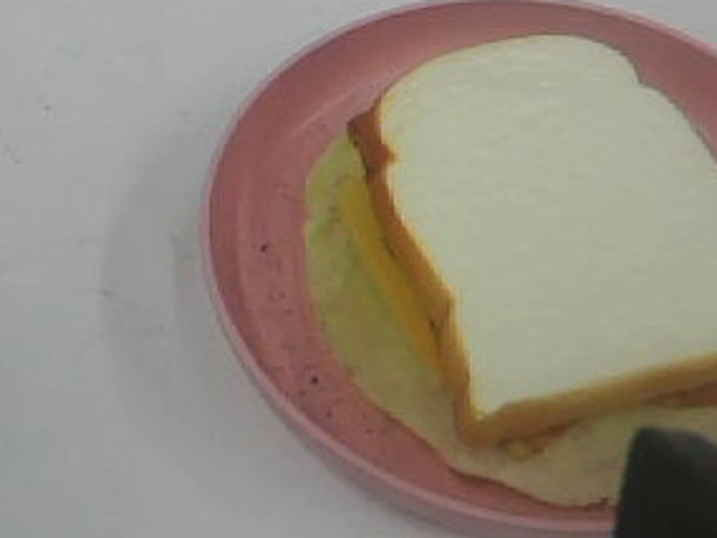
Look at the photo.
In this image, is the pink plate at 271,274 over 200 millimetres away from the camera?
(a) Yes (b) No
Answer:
(a) Yes
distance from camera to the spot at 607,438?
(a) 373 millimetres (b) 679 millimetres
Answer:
(a) 373 millimetres
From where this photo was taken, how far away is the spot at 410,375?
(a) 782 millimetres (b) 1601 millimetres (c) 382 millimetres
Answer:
(c) 382 millimetres
